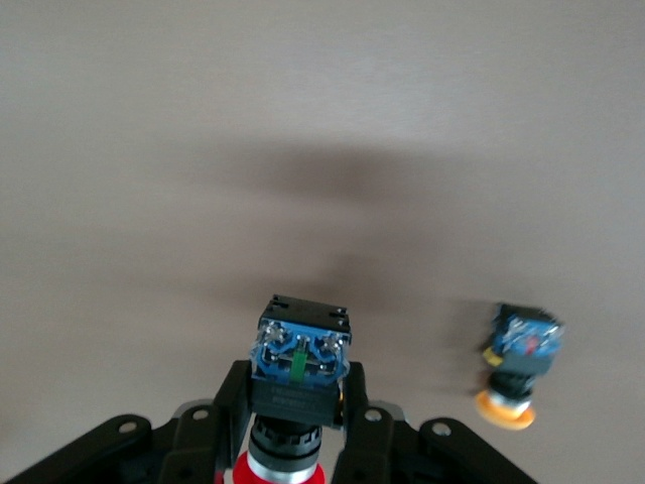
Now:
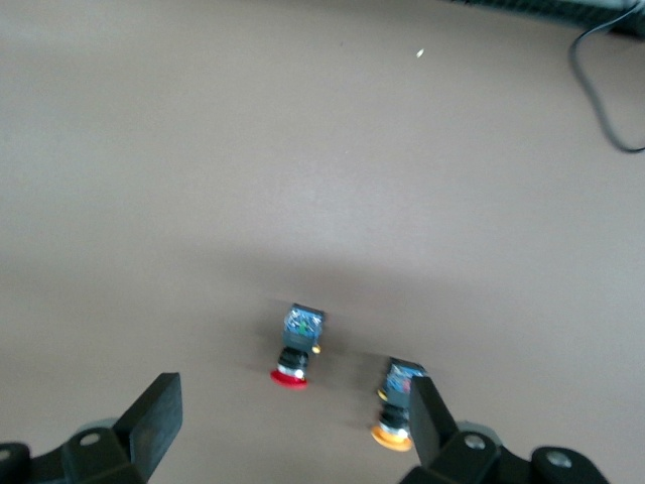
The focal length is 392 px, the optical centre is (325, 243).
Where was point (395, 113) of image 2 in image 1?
out of view
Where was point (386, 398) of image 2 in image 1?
[499, 364]
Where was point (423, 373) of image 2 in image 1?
[554, 325]
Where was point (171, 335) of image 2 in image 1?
[181, 297]
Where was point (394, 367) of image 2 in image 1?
[511, 321]
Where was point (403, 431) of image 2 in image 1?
[524, 403]
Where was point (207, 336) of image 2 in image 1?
[230, 294]
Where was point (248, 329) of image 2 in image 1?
[287, 280]
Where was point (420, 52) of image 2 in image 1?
out of view
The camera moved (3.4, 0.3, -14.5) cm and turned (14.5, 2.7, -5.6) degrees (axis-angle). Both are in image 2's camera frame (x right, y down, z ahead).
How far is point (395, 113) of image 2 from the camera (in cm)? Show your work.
In image 1: out of view, so can't triangulate
Depth by eye ~ 39.9 cm
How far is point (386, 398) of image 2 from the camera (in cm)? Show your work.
In image 1: (499, 364)
Lens distortion: small
With the camera's turn undone = (499, 364) rotated by (-14.5, -2.7, 5.6) degrees = (479, 499)
Disparity in y = 499 - 398 = 101 px
Pixels from centre = 499 - 243 = 256 px
Depth = (focal length * move down - pixels from centre * move ahead) / disparity = (392 * 0.3 - 256 * (-14.5)) / 101 = (117.6 - (-3712)) / 101 = 3829.6 / 101 = 37.9 cm
